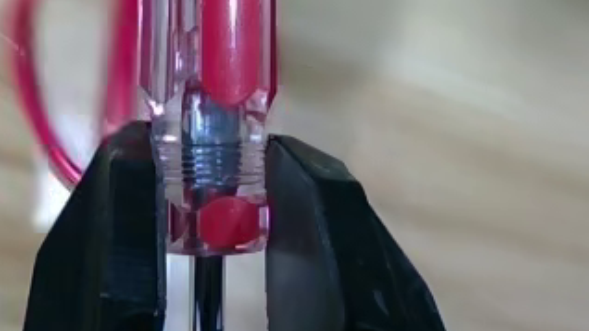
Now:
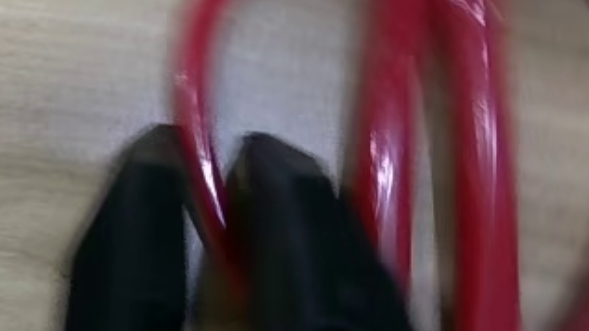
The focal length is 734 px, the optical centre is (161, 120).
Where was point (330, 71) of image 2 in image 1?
[81, 43]
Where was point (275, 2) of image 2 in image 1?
[55, 3]
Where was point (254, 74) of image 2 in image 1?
[40, 39]
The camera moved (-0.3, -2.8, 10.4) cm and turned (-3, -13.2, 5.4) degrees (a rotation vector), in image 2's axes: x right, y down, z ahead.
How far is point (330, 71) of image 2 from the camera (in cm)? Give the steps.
Match in image 1: (81, 43)
Lens distortion: small
Without the rotation = (81, 43) rotated by (3, 13.2, -5.4) degrees = (242, 4)
Shift in x = 242 - 330 = -88 px
Pixels from centre = 242 - 161 = 81 px
Depth = (focal length × move right - pixels from centre × move ahead) / shift = (734 × (-0.3) - 81 × 10.4) / (-88) = (-220.2 - 842.4) / (-88) = -1062.6 / (-88) = 12.1 cm
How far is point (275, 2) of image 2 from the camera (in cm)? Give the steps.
Match in image 1: (55, 3)
Lens distortion: small
Without the rotation = (55, 3) rotated by (3, 13.2, -5.4) degrees = (212, -33)
Shift in x = 212 - 275 = -63 px
Pixels from centre = 212 - 161 = 51 px
Depth = (focal length × move right - pixels from centre × move ahead) / shift = (734 × (-0.3) - 51 × 10.4) / (-63) = (-220.2 - 530.4) / (-63) = -750.6 / (-63) = 11.9 cm
